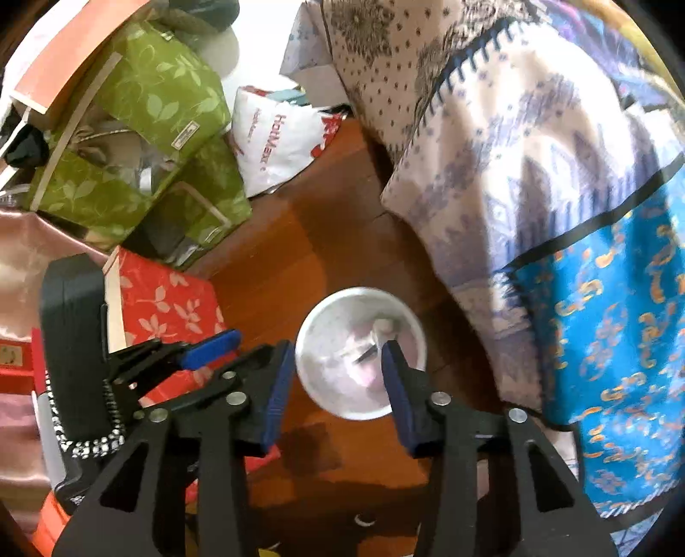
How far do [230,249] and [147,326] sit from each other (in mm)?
372

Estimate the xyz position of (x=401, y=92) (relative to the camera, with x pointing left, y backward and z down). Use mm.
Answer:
(-55, -169, -155)

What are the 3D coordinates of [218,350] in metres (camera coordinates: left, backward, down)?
(0.088, -0.184, 0.051)

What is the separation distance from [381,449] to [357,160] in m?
0.71

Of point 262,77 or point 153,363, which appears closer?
point 153,363

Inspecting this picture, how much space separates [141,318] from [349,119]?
0.78 metres

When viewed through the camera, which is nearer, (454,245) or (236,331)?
(454,245)

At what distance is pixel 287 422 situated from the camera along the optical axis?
1.809 ft

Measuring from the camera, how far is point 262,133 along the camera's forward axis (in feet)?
1.93

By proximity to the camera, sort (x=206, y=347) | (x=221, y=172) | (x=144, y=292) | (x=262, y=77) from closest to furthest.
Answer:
(x=206, y=347) < (x=144, y=292) < (x=221, y=172) < (x=262, y=77)

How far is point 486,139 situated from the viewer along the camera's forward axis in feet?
0.34

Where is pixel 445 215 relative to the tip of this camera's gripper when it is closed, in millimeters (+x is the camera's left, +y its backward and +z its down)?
(-73, -33, -82)

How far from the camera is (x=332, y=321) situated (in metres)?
0.43

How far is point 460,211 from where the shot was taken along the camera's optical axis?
147mm

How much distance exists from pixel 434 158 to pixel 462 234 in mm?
52

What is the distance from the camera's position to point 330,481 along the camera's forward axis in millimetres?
482

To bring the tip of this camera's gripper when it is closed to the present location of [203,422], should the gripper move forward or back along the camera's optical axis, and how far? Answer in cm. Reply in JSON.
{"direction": "back", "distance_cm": 6.9}

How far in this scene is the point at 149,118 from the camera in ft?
0.96

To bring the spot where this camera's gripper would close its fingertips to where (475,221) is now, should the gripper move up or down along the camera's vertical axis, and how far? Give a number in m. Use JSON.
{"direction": "up", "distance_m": 0.074}

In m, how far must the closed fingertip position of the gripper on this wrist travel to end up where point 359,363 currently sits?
0.41

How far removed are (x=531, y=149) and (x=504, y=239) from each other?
0.181 ft

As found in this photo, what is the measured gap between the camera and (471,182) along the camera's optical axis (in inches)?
5.00

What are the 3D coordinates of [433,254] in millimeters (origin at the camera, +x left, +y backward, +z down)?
(-81, -206, -24)

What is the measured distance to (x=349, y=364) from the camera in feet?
1.68

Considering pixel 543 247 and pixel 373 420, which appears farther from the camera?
pixel 373 420

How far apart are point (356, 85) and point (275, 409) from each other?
1.011 ft

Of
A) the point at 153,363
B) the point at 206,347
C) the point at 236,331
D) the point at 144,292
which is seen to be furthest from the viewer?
the point at 144,292
